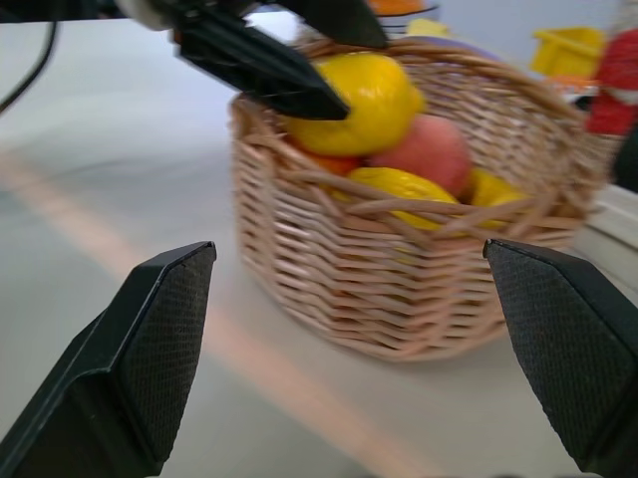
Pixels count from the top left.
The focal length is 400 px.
Measured from the camera, the spot at (363, 432) is one hundred sixty-nine millimetres away.
Measured from the camera, the spot at (632, 376) is fifty-seven millimetres away.
Measured from the camera, the spot at (441, 252) is one hundred forty-one millimetres away.
Measured from the camera, the spot at (596, 280) is seventy-one millimetres away.
Measured from the camera, the spot at (605, 59) is one hundred thirty-three millimetres away.
Measured from the camera, the spot at (464, 176) is two hundred forty-five millimetres away.
